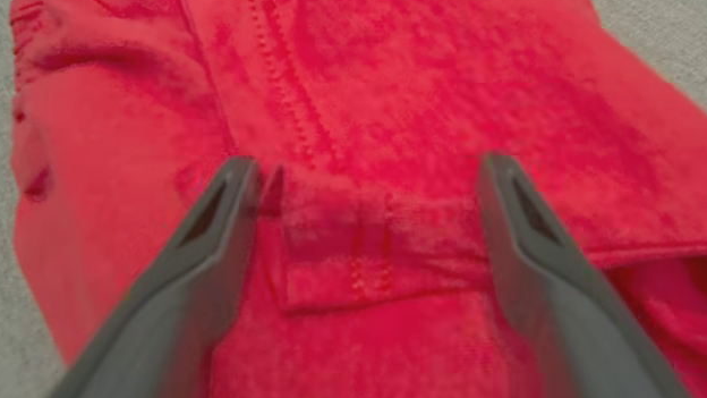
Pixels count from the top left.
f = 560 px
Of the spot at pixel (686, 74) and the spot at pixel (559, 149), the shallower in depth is the spot at pixel (559, 149).
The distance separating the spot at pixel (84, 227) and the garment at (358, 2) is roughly 2.8 inches.
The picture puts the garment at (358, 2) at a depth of 4.7 inches.
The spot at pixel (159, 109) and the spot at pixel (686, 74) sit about 6.2 inches from each other.
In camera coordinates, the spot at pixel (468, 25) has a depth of 4.6 inches.
